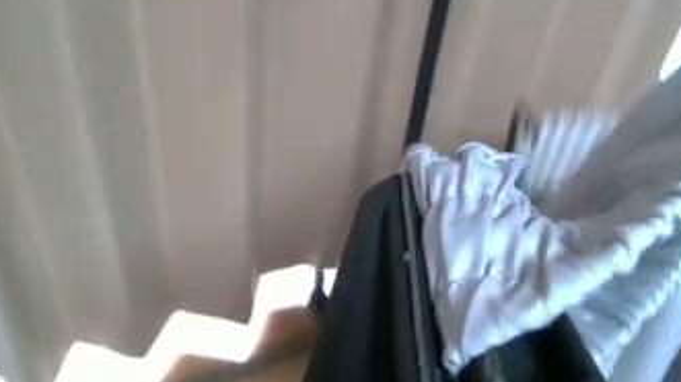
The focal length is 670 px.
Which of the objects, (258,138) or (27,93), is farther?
(258,138)

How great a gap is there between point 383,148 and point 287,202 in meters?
0.19

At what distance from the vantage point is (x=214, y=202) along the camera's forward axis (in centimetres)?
103.0

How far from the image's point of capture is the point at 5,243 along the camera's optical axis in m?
0.90

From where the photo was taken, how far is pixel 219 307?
118.9 cm

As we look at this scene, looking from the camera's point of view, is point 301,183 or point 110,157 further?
point 301,183

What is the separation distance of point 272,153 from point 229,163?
77 millimetres

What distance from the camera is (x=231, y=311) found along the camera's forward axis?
1210 mm

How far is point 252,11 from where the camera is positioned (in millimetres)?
865

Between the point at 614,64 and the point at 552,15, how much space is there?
0.850 feet

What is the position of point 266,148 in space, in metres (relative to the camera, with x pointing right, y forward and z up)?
(-0.108, 1.029, 0.063)

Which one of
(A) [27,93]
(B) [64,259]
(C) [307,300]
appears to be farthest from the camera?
(C) [307,300]

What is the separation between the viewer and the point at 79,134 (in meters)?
0.84

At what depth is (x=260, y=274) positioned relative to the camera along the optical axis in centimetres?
120.8

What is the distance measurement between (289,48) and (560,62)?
0.56 metres

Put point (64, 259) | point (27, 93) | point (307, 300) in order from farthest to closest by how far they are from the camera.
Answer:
1. point (307, 300)
2. point (64, 259)
3. point (27, 93)

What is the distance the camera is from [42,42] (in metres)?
0.76

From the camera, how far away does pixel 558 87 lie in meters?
1.27

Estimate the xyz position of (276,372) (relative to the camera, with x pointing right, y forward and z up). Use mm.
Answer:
(-111, 1192, -323)

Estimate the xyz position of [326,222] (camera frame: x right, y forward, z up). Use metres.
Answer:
(-0.023, 1.208, -0.057)

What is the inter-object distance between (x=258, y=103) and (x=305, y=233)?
31.2 centimetres

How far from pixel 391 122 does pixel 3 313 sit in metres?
0.64

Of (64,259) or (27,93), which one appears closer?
(27,93)
